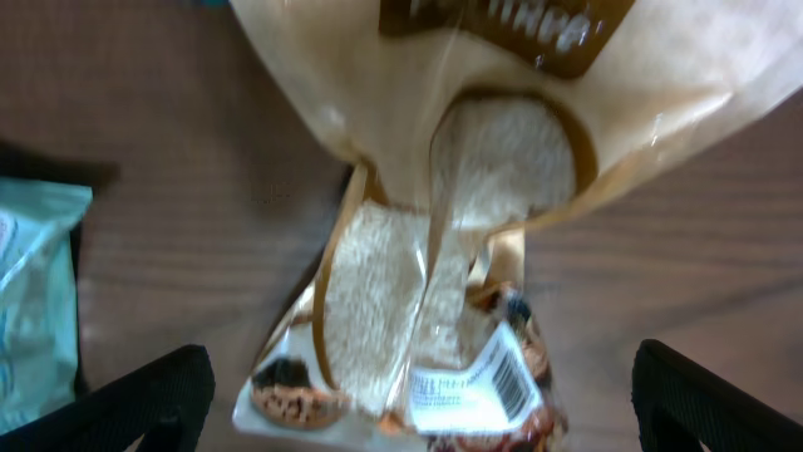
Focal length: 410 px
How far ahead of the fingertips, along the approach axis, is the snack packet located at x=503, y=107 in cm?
5.6 centimetres
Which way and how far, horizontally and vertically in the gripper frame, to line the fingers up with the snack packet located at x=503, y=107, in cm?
right 3.1 centimetres and up 5.0 centimetres
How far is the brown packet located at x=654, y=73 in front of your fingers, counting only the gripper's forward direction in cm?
4.9 centimetres
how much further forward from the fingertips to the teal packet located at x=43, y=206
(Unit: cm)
5.2 centimetres
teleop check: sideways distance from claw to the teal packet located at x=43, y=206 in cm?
left 11.9 centimetres
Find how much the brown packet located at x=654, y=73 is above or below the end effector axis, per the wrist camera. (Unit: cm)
up 6.1 centimetres
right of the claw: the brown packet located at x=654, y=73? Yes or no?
yes
